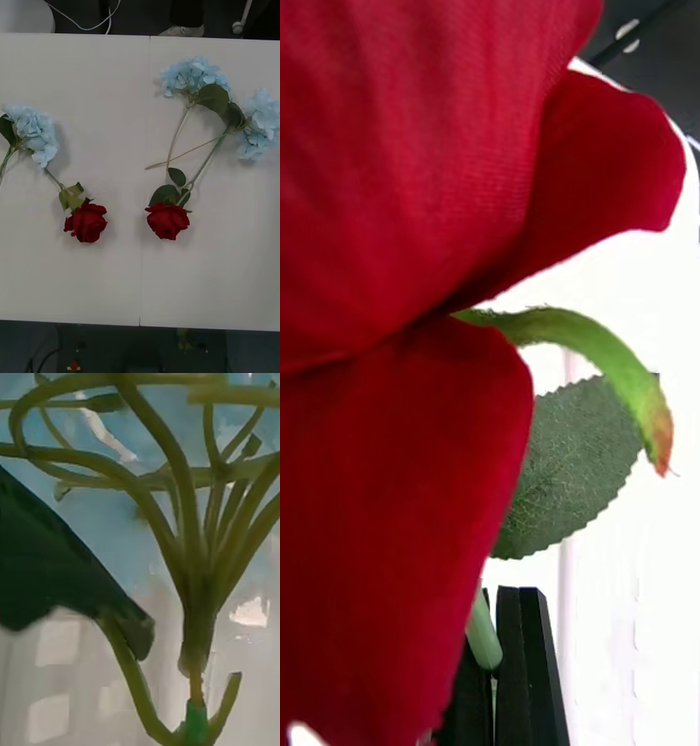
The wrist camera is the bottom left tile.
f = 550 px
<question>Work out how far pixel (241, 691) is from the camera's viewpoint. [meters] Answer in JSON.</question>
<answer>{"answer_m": 0.228}</answer>
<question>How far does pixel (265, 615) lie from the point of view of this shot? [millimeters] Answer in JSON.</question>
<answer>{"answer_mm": 226}</answer>
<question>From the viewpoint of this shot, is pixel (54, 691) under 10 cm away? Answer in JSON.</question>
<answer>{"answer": false}</answer>
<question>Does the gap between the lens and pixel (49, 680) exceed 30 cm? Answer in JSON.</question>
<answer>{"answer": false}</answer>
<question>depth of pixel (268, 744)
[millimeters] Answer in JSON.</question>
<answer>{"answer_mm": 220}</answer>
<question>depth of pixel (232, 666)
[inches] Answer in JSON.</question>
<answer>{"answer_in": 9.1}</answer>
